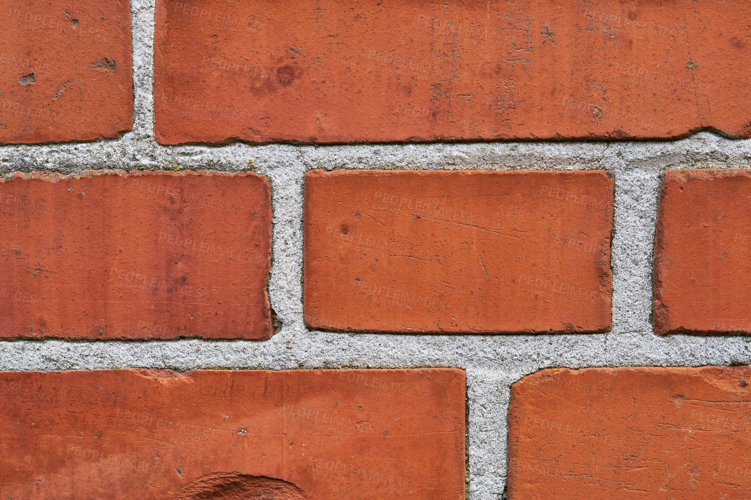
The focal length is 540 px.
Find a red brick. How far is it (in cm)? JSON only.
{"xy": [457, 251], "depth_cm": 19.1}
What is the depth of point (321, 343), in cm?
19.7
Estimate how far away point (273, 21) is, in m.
0.189
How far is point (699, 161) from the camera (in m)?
0.190
